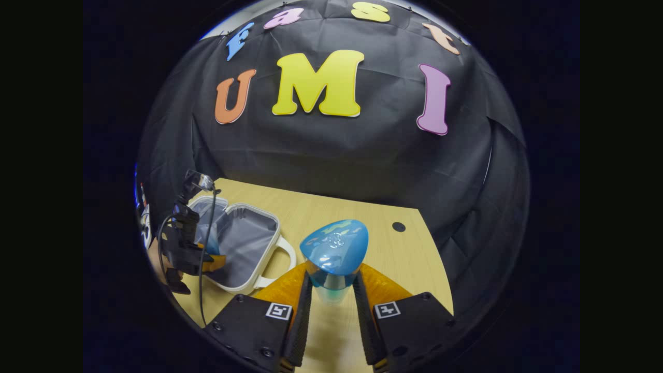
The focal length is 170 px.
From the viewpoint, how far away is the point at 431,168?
0.627 m

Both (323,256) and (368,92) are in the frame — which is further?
(368,92)

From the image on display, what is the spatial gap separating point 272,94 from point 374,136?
0.460 metres

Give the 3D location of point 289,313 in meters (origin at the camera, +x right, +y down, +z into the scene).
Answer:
(-0.020, 0.065, 0.068)

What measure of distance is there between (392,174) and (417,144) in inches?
7.17

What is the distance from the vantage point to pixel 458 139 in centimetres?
52.8

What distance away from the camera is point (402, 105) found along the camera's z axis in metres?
0.506

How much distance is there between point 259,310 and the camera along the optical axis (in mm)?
66

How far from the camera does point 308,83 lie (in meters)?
0.504

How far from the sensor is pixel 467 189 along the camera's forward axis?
64.2 centimetres

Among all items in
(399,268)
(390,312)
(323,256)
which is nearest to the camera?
(390,312)

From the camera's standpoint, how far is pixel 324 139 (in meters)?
0.627

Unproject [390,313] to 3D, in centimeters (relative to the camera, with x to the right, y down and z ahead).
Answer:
(3.1, 6.4, 6.4)

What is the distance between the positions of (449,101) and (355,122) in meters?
0.432

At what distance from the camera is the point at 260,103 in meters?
0.552

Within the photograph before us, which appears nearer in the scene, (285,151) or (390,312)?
(390,312)

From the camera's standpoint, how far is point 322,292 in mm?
127

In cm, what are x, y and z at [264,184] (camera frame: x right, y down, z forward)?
(-31.2, -9.9, 78.0)

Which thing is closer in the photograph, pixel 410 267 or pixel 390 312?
pixel 390 312

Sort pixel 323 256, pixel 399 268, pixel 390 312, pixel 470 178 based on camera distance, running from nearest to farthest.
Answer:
pixel 390 312
pixel 323 256
pixel 399 268
pixel 470 178

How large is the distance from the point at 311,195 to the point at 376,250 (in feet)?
1.329

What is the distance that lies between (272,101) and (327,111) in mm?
237

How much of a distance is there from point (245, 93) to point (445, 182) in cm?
101.6
